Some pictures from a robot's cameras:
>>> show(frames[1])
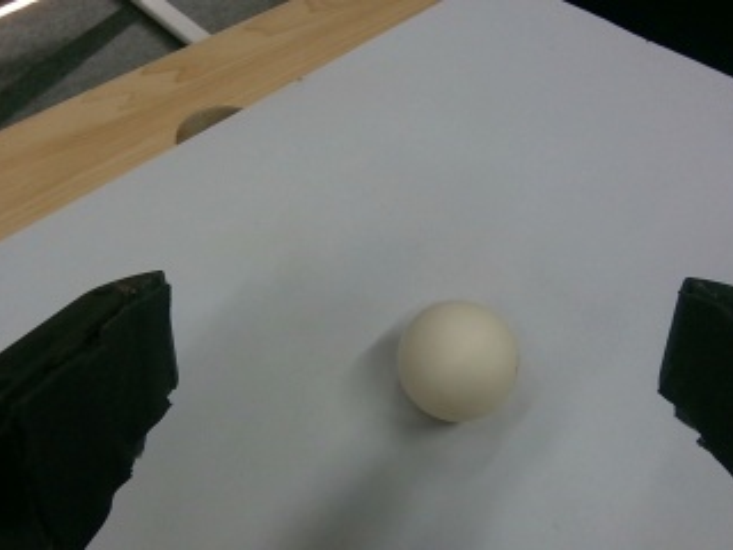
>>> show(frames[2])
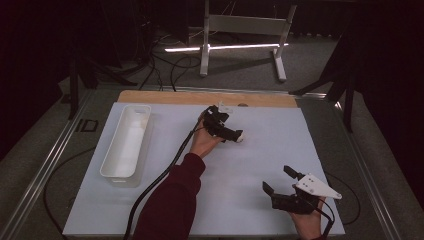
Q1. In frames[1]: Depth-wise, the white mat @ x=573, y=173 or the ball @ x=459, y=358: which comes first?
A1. the ball

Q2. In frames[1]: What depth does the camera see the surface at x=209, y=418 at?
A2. 0.17 m

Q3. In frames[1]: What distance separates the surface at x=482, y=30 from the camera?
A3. 0.32 m

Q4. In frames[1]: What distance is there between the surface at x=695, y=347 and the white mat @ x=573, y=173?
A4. 0.20 m

